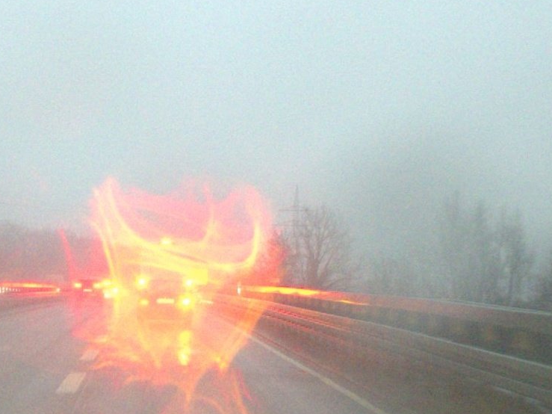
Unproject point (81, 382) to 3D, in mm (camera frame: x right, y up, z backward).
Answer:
(-2701, -2333, -16540)

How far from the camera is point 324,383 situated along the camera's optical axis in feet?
57.8

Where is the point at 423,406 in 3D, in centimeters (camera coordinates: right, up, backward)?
(166, -215, -1371)

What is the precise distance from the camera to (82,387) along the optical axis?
52.1 feet

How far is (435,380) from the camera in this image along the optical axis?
16555 mm

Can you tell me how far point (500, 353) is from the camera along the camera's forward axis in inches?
550

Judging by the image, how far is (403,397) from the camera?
48.3 ft

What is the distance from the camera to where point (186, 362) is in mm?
34843

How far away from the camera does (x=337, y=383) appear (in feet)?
57.6

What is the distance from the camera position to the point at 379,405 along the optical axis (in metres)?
14.3

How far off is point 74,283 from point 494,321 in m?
56.8

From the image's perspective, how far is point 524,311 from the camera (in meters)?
12.6

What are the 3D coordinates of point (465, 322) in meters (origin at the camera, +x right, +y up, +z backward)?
(2.39, -1.40, -15.43)
